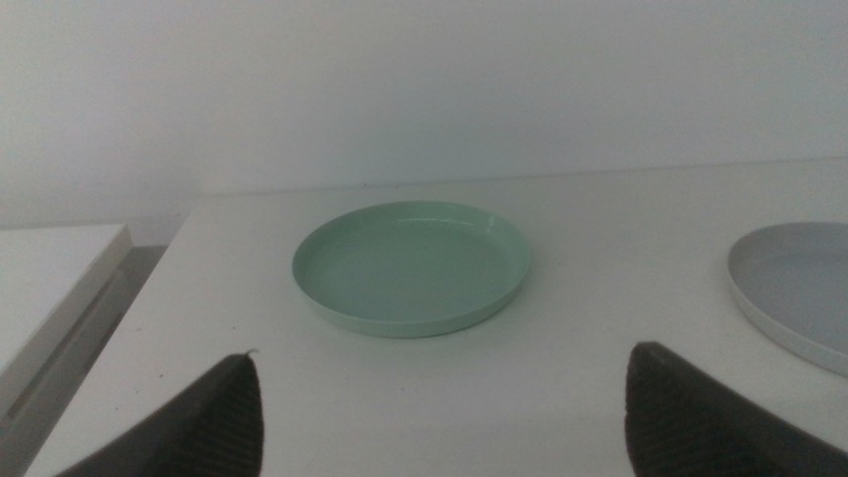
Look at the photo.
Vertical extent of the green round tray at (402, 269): 0.018 m
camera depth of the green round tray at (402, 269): 0.480 m
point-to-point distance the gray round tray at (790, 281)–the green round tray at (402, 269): 0.288 m
